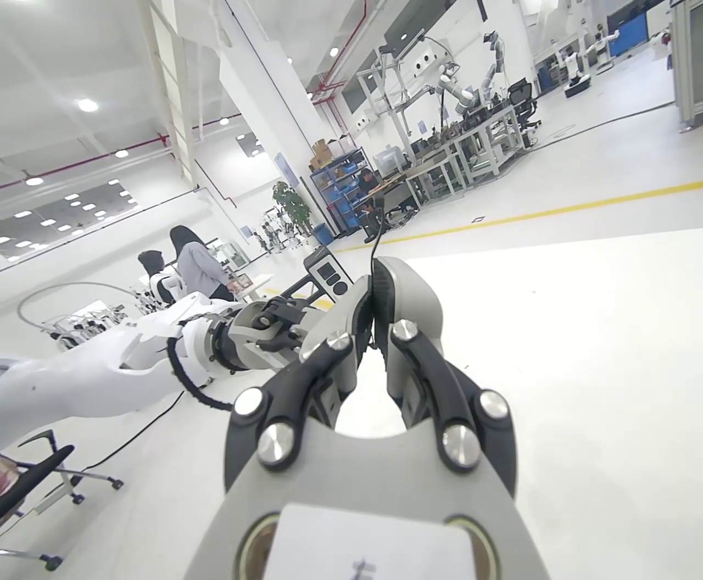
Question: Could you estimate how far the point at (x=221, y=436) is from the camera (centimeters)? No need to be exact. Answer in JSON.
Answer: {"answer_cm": 172}

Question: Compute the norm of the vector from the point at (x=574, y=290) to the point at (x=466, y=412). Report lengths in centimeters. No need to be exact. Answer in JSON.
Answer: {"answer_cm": 48}

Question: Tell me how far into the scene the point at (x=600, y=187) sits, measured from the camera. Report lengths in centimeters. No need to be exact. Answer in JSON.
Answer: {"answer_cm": 205}

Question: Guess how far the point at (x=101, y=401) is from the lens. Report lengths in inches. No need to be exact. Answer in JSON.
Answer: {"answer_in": 10}

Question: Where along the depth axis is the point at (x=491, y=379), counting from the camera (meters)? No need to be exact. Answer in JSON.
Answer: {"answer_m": 0.36}

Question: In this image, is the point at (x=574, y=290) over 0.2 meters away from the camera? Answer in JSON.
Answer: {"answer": true}

